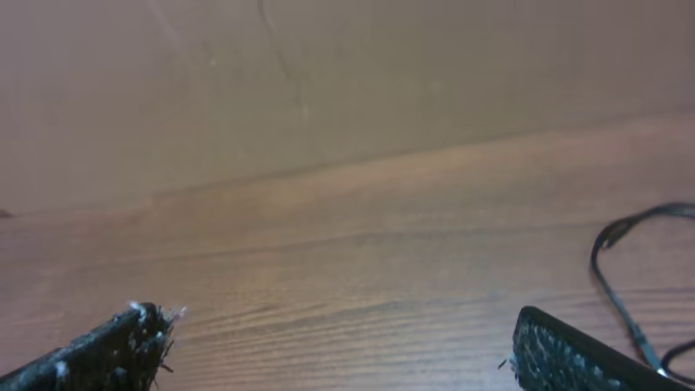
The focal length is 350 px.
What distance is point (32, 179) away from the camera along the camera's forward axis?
0.745 meters

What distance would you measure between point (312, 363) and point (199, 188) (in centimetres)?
44.0

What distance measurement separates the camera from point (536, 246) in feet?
1.284

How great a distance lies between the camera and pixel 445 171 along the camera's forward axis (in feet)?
1.684

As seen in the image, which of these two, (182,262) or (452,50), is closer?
(452,50)

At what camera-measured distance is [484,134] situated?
20.68 inches

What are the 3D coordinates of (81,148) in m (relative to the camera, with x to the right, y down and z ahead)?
(-0.495, -0.086, 0.659)

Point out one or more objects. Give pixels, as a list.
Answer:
- cables (596, 255)

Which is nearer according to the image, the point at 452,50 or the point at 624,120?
the point at 452,50

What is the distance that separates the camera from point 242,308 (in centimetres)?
45.4

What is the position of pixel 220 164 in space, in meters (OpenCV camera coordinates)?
(-0.225, -0.053, 0.641)

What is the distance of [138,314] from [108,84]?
1.984ft

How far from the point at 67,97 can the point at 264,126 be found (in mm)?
334

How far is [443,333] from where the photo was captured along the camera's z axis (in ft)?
1.171

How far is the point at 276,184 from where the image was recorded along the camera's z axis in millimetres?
617

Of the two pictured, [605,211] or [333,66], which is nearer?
[605,211]

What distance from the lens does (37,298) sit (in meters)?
0.599

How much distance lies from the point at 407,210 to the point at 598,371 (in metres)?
0.422
